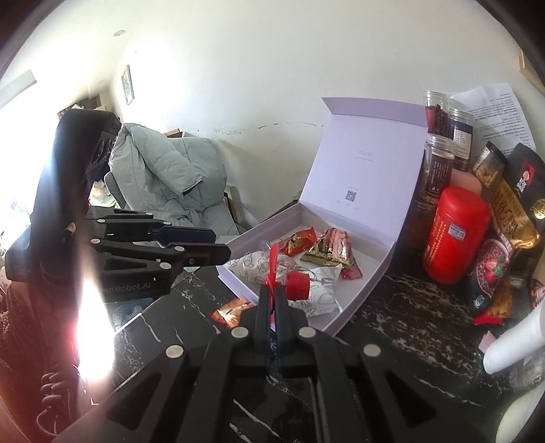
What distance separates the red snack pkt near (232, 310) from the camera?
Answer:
The camera is 30.2 centimetres from the red snack pkt near (232, 310).
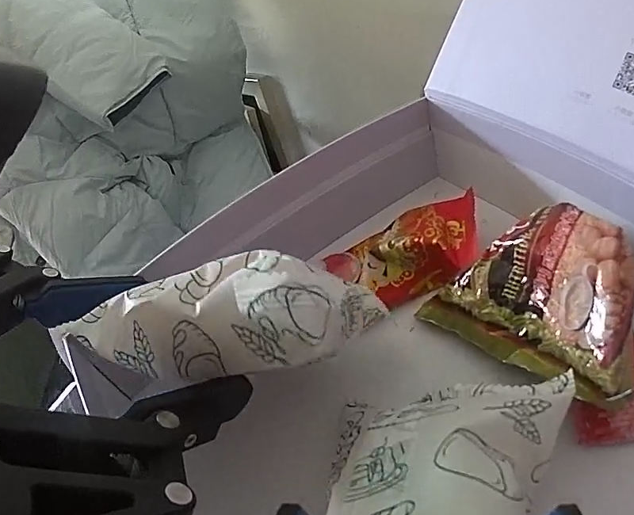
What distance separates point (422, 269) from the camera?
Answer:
The camera is 21.8 centimetres from point (422, 269).
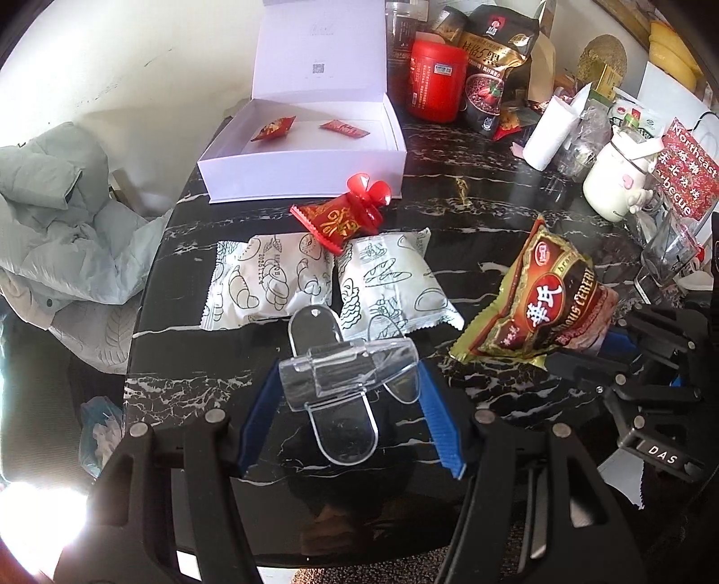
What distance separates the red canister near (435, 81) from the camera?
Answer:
The camera is 35.6 centimetres from the red canister near (435, 81).
